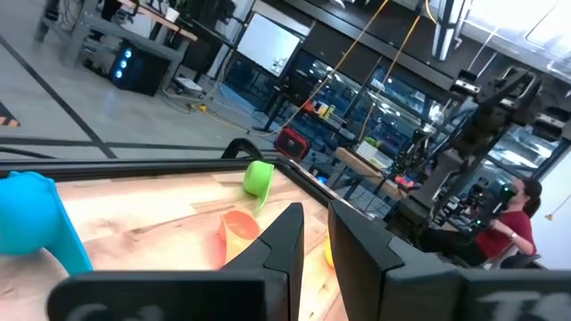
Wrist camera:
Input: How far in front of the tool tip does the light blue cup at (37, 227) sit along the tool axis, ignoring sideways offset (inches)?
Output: 3.8 inches
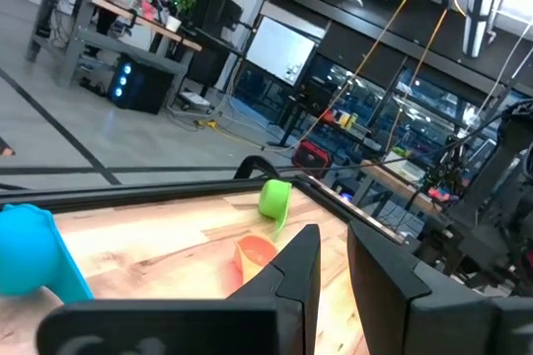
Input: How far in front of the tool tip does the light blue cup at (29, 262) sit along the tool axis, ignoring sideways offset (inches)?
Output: 3.7 inches
